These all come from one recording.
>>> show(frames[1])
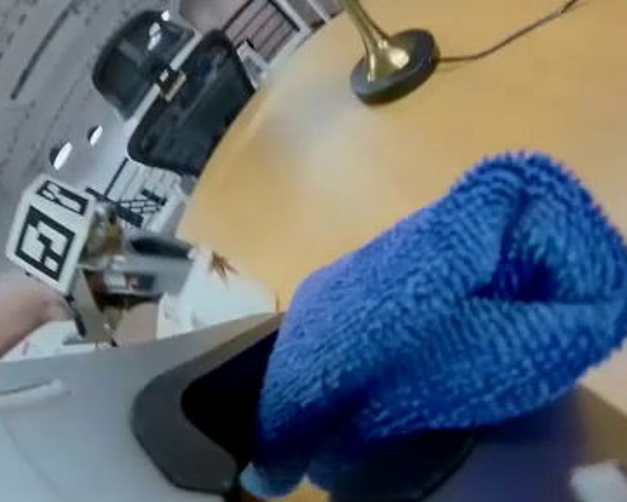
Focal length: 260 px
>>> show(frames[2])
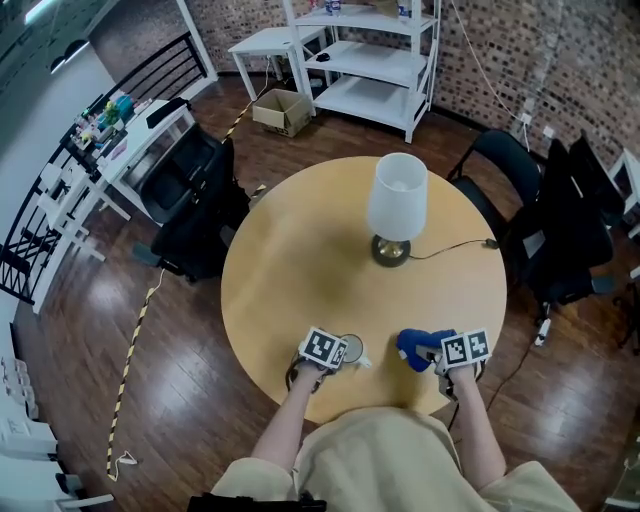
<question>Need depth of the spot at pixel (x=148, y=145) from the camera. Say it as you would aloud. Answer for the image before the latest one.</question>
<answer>sixty-nine centimetres</answer>
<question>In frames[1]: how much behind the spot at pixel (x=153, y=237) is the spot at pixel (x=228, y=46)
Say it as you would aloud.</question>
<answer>thirty-nine centimetres</answer>
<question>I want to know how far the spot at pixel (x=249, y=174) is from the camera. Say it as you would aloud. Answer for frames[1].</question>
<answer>forty-seven centimetres</answer>
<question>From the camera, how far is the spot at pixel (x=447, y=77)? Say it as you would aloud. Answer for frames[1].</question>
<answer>twenty-three centimetres</answer>
